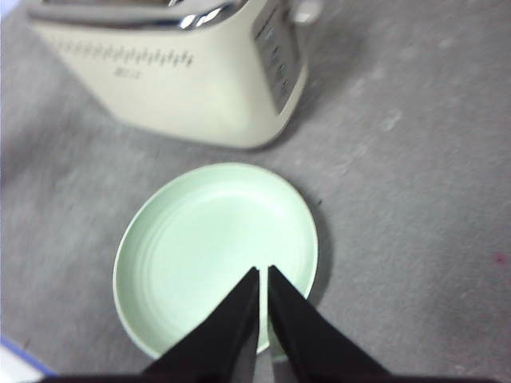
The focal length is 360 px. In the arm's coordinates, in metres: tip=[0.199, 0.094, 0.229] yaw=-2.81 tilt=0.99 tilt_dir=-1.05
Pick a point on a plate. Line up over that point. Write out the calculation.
Plate: at (212, 246)
Spot straight below the gripper: (332, 368)
Gap right in the image ≈ -0.106 m
Gap up in the image ≈ 0.112 m
Image right, in the arm's axes = (cos(yaw), sin(yaw)) = (cos(-2.81), sin(-2.81)) = (-0.946, -0.326)
Image up, in the arm's axes = (-sin(yaw), cos(yaw)) = (0.326, -0.946)
Move = gap right × image right + gap up × image up = -0.106 × (-0.946, -0.326) + 0.112 × (0.326, -0.946) = (0.137, -0.071) m
New position = tip + move = (0.199, 0.094) + (0.137, -0.071) = (0.336, 0.023) m
Length of the move = √(0.137² + (-0.071)²) = 0.154 m
Already lined up (within 0.02 m)? 0.154 ≥ 0.02, so no
